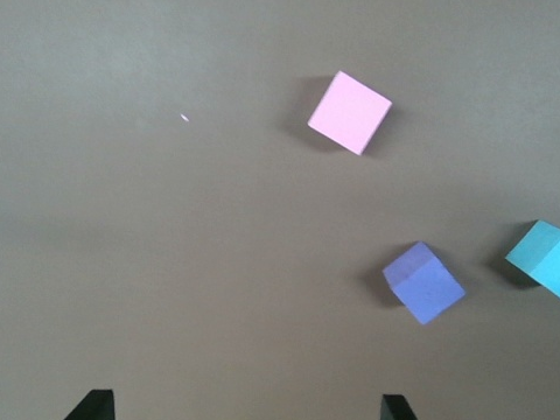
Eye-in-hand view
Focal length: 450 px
To make the light blue cube seen at [548, 254]'s bounding box enclose the purple block seen at [419, 280] as well, do you extend it on the right or left side?
A. left
B. right
Answer:
A
Which half of the frame is the worse place to drop a tool that must not touch the purple block seen at [419, 280], right or left?
A. left
B. right
Answer:
B
After a top-bottom mirror of this image, would the light blue cube seen at [548, 254] sit in the left or right half?
A. right
B. left
Answer:
A
